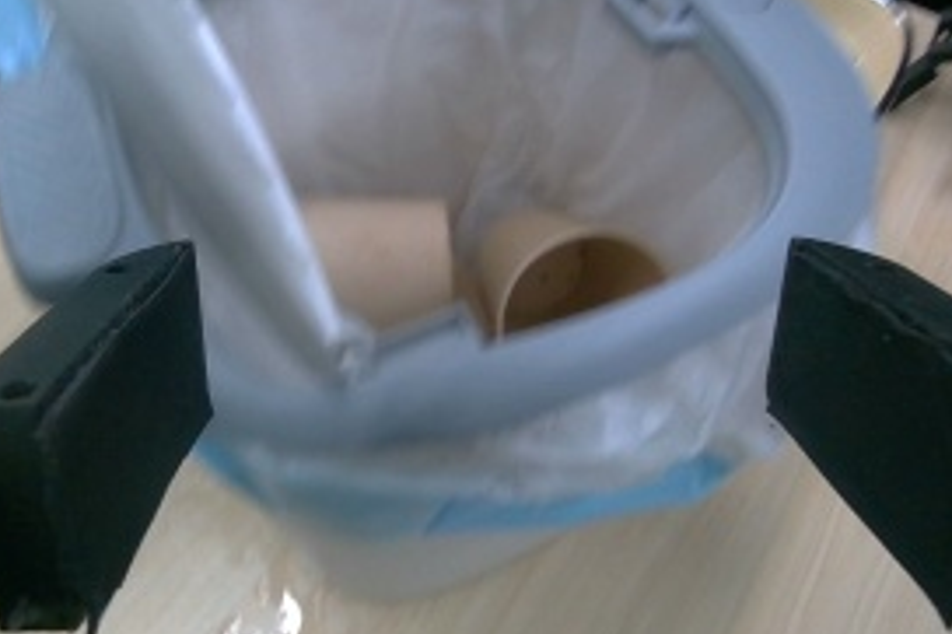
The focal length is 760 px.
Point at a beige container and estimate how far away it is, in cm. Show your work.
Location: (558, 264)
Endpoints: (480, 285), (626, 236)
Size in the image = √((626 − 480)² + (285 − 236)²) = 154 px
True size ≈ 6.7 cm
Distance from the camera = focal length × true size ÷ size in the image = 760 × 6.7 ÷ 154 = 33.1 cm
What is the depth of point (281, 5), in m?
0.270
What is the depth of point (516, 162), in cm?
34.4
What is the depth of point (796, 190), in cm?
17.4
